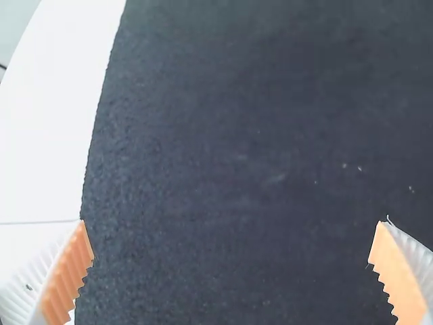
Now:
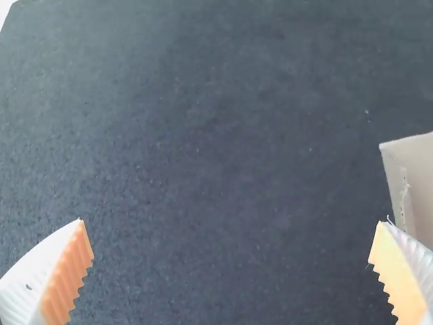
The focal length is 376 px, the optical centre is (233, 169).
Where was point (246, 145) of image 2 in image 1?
[376, 57]
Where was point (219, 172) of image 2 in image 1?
[359, 69]
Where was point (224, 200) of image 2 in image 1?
[363, 85]
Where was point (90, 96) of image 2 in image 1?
[252, 12]
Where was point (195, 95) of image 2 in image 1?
[337, 23]
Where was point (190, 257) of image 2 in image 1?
[341, 117]
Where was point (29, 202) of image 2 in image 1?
[196, 74]
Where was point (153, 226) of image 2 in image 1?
[312, 95]
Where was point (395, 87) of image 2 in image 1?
out of view
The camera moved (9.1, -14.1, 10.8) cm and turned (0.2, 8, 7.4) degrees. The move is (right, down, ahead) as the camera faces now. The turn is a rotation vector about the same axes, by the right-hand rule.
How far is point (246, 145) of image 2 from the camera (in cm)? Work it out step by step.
In image 1: (376, 57)
Lens distortion: too large to triangulate
Depth by eye ≈ 34.7 cm
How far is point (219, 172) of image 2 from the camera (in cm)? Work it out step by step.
In image 1: (359, 69)
Lens distortion: too large to triangulate
Depth by eye ≈ 33.7 cm
